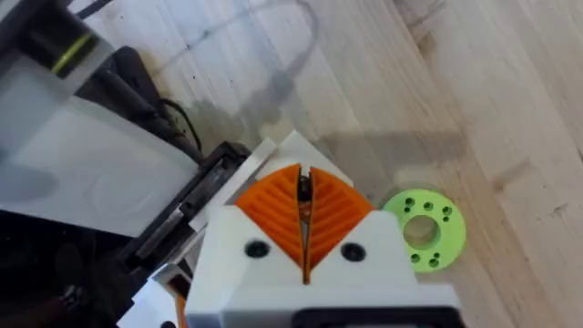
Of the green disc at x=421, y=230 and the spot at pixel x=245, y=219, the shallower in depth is the spot at pixel x=245, y=219.
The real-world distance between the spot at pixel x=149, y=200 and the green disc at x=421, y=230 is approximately two hundred eighty-nine millimetres.
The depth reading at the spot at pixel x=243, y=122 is three hundred eighty-eight millimetres.
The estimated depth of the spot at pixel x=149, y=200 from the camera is one hundred eighty-seven millimetres.
